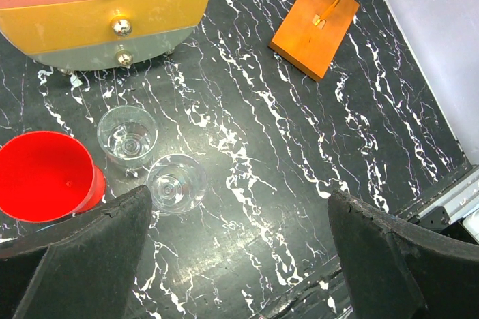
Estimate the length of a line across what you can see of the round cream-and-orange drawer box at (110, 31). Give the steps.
True size ≈ 21.9 cm
Endpoints: (0, 31), (192, 31)
Apparent size = 192 - 0 = 192 px
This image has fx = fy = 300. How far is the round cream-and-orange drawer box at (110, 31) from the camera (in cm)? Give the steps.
Distance from the camera = focal length × true size / apparent size = 300 × 21.9 / 192 = 34.2 cm
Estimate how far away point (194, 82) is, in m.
0.50
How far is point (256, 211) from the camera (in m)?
0.50
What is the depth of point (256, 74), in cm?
54.0
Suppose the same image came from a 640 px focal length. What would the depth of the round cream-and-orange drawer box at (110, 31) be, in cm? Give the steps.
Distance from the camera = focal length × true size / apparent size = 640 × 21.9 / 192 = 73.0 cm
